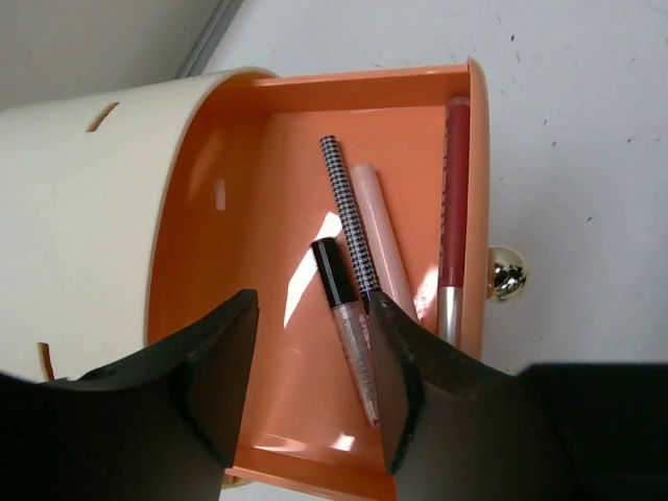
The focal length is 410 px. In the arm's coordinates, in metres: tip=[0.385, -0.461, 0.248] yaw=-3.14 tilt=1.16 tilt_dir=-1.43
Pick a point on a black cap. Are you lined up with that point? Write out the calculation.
Black cap: pixel (332, 270)
Where the gripper would land if it went straight down: (342, 312)
Offset right in the picture ≈ -0.005 m
Offset up in the picture ≈ 0.020 m
Picture right, in the arm's axes = (cos(yaw), sin(yaw)) = (cos(-3.14), sin(-3.14)) = (-1.000, -0.002)
Picture up, in the arm's axes = (-sin(yaw), cos(yaw)) = (0.002, -1.000)
Move = offset right · picture right + offset up · picture up = -0.005 · (-1.000, -0.002) + 0.020 · (0.002, -1.000) = (0.005, -0.020) m
Target = tip + move = (0.385, -0.461) + (0.005, -0.020) = (0.390, -0.481) m
Length of the move = √(0.005² + (-0.020)²) = 0.021 m
Lined up (within 0.02 m)? 0.021 ≥ 0.02, so no
